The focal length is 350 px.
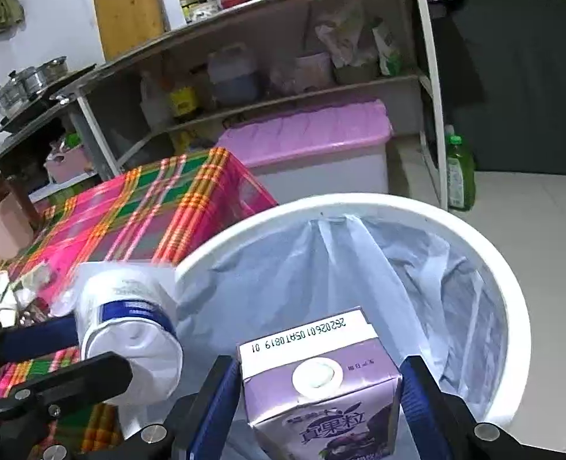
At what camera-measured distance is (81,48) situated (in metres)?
1.22

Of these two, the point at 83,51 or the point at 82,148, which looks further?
the point at 83,51

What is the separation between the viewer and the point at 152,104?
46.74 inches

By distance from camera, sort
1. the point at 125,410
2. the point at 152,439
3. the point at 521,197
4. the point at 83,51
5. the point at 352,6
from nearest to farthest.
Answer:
the point at 152,439 → the point at 125,410 → the point at 352,6 → the point at 521,197 → the point at 83,51

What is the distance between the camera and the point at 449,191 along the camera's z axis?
95.9cm

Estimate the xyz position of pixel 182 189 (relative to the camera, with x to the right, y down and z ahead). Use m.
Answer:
(-0.117, -0.049, 0.402)

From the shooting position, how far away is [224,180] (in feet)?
1.42

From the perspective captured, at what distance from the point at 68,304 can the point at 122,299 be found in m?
0.20

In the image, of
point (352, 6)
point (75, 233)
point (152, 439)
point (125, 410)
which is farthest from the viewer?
point (352, 6)

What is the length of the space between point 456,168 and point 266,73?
700mm

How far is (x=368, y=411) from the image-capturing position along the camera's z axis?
10.2cm

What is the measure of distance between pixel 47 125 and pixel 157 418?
4.484 feet

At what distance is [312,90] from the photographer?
3.532ft

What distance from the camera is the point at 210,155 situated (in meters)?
0.47

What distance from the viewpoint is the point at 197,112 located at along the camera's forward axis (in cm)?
124.2

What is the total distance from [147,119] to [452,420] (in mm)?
1356

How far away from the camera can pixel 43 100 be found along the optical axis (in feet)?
3.09

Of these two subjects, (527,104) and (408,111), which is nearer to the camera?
(527,104)

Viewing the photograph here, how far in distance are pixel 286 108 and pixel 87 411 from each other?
1.13 meters

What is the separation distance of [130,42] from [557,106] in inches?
60.70

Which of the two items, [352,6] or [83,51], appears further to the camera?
[83,51]

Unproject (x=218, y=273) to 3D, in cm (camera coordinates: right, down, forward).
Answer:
(-5.1, 3.3, 27.6)

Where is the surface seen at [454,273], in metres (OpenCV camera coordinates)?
(0.113, 0.027, 0.213)
